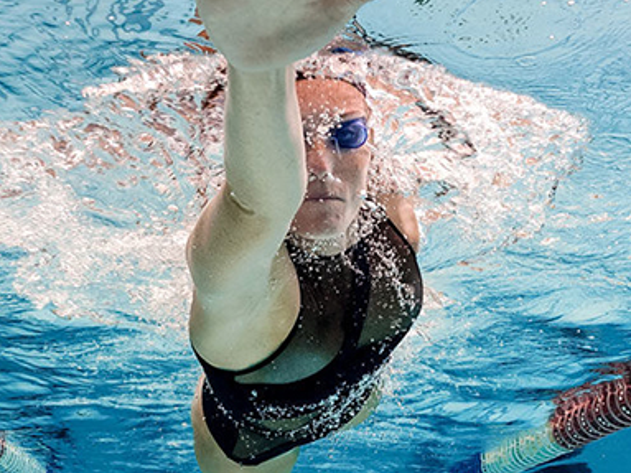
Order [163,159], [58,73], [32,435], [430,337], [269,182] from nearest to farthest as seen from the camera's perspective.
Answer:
[269,182] < [58,73] < [163,159] < [430,337] < [32,435]

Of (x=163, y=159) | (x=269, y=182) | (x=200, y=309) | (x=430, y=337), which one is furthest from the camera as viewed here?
(x=430, y=337)

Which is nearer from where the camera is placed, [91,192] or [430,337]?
[91,192]

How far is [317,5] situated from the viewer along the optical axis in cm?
196

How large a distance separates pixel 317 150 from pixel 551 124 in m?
2.05

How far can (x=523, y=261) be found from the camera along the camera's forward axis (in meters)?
6.75

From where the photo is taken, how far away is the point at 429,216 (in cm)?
595

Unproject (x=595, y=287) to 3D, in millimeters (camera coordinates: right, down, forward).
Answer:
(2440, 442, 7341)

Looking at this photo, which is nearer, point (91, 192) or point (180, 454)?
point (91, 192)

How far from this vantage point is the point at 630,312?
795cm

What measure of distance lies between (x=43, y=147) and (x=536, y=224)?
3.45 metres

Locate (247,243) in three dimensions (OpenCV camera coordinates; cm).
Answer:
(-20, 2, 248)

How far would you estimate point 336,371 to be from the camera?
12.2 ft

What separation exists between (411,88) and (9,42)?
202cm

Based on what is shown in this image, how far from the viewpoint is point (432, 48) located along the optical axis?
4.04 metres

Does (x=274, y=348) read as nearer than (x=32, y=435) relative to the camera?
Yes

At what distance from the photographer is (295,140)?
7.55ft

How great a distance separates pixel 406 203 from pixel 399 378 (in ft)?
16.1

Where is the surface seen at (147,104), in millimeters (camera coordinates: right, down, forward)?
(-919, -721, 4540)

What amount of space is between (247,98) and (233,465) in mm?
3209

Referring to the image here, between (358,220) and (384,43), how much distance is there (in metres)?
0.86

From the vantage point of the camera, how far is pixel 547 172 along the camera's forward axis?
534cm

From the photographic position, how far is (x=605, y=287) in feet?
24.1
